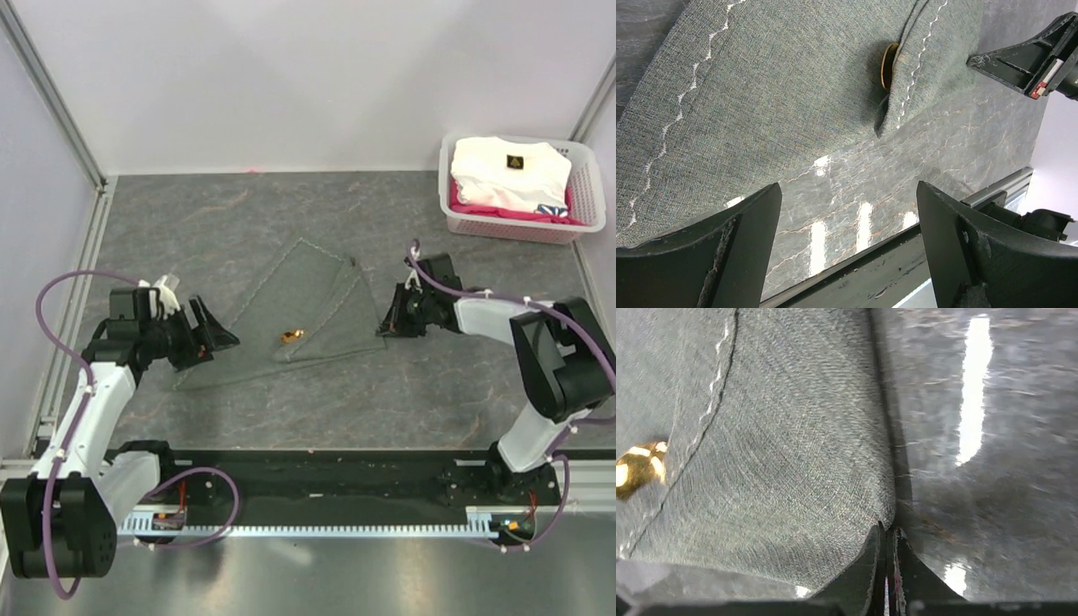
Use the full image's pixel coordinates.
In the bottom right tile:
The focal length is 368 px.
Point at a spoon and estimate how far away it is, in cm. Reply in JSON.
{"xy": [635, 468], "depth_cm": 22.4}
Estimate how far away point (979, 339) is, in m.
0.10
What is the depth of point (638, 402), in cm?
22.6
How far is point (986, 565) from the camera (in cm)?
13.4
